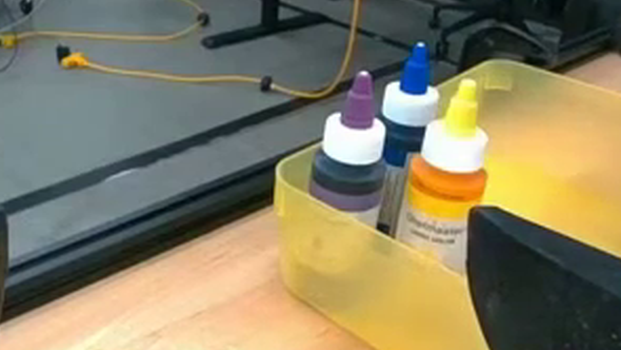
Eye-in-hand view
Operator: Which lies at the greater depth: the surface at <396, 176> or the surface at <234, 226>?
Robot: The surface at <234, 226>.
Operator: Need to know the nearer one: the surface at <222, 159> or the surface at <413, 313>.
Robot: The surface at <413, 313>.
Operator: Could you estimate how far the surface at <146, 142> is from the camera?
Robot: ~2.17 meters.
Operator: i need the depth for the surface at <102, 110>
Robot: ~2.33 meters.
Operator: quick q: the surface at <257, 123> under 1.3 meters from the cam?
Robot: No.
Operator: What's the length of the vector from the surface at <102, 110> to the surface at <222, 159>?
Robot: ~0.53 meters.
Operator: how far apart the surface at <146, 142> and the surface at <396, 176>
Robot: ~1.91 meters.
